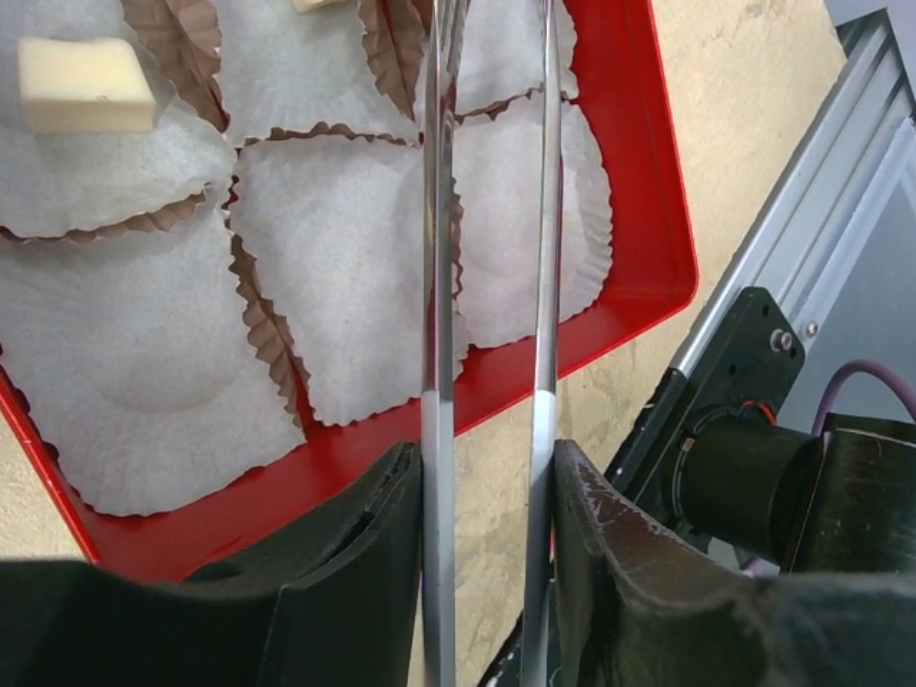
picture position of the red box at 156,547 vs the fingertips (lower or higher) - Lower
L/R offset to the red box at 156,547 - Left by 86 mm
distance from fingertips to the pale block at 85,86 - 128 mm
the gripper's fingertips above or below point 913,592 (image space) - Above
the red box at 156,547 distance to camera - 156 mm
